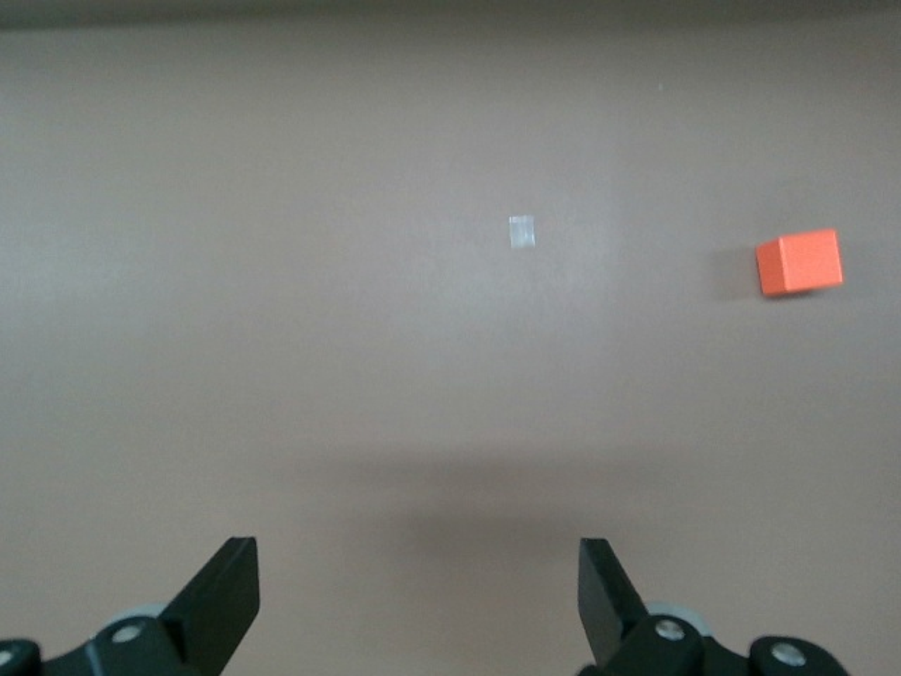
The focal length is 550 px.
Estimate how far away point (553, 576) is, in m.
0.55
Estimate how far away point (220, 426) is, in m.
0.59
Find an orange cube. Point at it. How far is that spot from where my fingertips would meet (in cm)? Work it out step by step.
Where the fingertips would meet: at (420, 550), depth ≈ 16.4 cm
Orange cube: at (803, 261), depth ≈ 48.3 cm
Ahead = object depth - fingertip depth = 48.3 - 16.4 = 31.9 cm
Right of the fingertips ≈ 32.1 cm
Down from the fingertips ≈ -13.6 cm
Distance = √(ahead² + right² + down²) = √(31.9² + 32.1² + (-13.6)²) = 47.3 cm
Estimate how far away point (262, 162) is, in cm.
58.0
